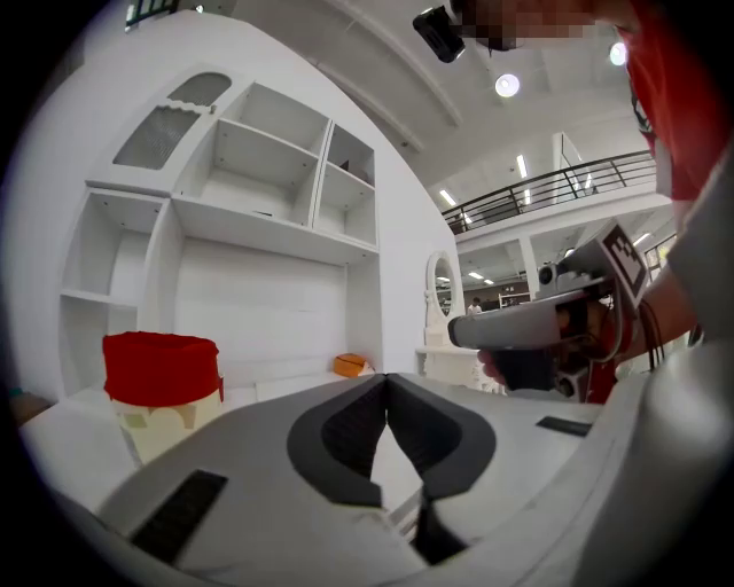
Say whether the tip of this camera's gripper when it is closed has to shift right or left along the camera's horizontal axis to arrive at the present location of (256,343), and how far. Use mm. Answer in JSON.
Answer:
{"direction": "left", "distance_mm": 414}

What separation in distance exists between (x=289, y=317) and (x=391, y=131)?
403.2 centimetres

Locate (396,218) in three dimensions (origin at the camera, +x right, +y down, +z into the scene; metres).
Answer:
(0.158, -0.532, 1.186)

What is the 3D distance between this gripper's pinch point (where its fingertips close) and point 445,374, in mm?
1037

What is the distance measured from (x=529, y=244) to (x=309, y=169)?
3.43 meters

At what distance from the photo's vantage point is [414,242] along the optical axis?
130.1 centimetres

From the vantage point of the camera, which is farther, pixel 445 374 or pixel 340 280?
pixel 445 374

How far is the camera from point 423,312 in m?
1.23

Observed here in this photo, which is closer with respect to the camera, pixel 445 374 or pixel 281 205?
pixel 281 205

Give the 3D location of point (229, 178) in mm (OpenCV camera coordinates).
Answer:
(-555, -439, 478)

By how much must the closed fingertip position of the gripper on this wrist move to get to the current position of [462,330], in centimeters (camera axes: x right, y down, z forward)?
(6.2, -2.2, 1.7)

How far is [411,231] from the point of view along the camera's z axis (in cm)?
130.1

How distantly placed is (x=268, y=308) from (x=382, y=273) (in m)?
0.44

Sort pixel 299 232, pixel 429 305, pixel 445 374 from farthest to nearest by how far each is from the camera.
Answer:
pixel 429 305 > pixel 445 374 > pixel 299 232

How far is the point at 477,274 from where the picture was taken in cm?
431.1

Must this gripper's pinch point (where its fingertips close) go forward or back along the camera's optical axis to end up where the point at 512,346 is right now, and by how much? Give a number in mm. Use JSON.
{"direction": "back", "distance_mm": 20}

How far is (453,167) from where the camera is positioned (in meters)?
3.15

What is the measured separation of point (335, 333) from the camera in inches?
29.07

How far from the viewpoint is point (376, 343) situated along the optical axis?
0.62 meters

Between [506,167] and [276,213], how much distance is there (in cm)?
463.9

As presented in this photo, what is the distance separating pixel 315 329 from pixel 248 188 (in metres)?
0.64

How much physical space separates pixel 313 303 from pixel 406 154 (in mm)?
4180

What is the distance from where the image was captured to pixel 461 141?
2.63 metres

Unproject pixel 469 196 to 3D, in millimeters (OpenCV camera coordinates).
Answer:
(2343, -2353, 3629)

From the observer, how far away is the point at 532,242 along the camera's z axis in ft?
7.82

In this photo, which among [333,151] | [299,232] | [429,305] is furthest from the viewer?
[429,305]

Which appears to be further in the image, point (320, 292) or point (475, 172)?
point (475, 172)
